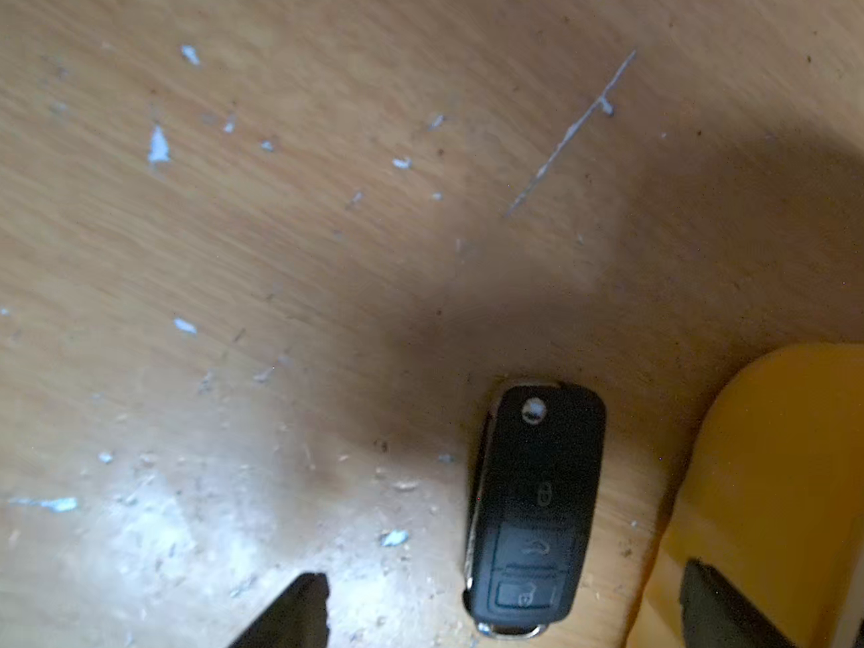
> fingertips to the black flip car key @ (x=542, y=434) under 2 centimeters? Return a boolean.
false
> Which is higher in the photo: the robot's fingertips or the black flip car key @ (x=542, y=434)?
the black flip car key @ (x=542, y=434)
